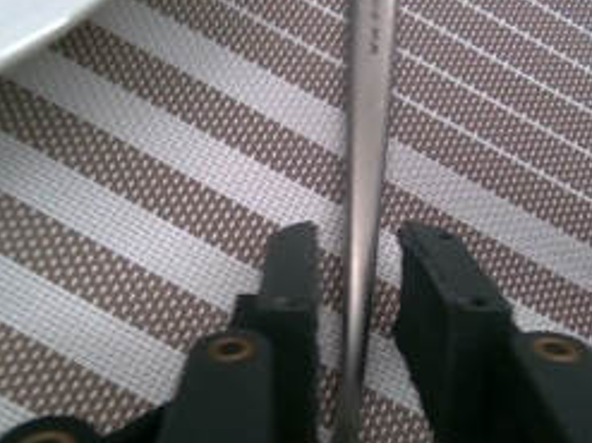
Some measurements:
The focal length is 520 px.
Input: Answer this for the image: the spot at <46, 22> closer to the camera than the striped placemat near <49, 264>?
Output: yes
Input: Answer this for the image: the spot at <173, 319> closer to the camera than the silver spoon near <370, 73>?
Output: yes
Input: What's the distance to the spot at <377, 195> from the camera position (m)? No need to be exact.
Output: 0.12 m
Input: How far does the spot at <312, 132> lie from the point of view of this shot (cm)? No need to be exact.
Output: 13 cm
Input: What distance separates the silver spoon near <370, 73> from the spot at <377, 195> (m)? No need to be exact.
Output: 0.03 m
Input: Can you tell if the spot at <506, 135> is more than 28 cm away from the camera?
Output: no
